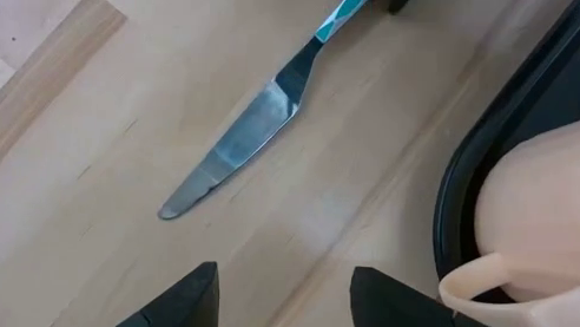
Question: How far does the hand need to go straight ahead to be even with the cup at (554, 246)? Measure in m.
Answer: around 0.020 metres

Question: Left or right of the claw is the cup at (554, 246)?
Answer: right

